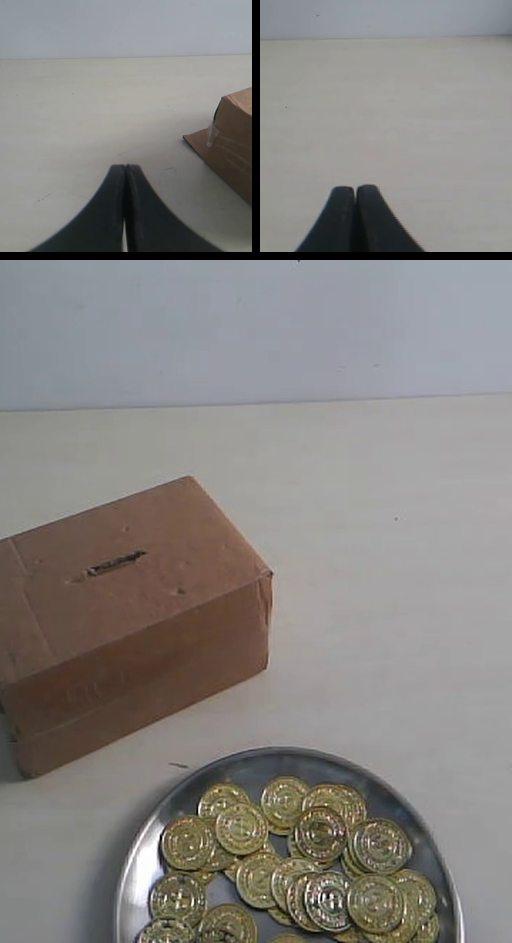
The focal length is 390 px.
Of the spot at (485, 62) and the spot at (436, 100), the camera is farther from the spot at (485, 62).
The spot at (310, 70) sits 0.58m from the camera.
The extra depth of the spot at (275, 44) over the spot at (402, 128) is 0.19m.
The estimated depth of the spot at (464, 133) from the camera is 0.46m.
